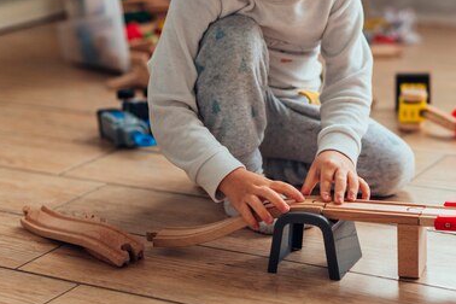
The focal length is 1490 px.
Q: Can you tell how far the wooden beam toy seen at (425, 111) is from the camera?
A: Roughly 224 cm from the viewpoint.
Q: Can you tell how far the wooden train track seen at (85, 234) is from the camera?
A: Roughly 179 cm from the viewpoint.
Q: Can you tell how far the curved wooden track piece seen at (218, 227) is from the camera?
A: Roughly 177 cm from the viewpoint.
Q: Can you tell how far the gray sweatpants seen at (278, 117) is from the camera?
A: Roughly 193 cm from the viewpoint.
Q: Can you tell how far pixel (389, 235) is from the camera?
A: Roughly 181 cm from the viewpoint.
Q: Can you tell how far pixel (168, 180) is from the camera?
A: Roughly 205 cm from the viewpoint.
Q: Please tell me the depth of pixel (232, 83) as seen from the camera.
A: About 182 cm.
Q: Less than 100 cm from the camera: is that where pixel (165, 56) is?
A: no
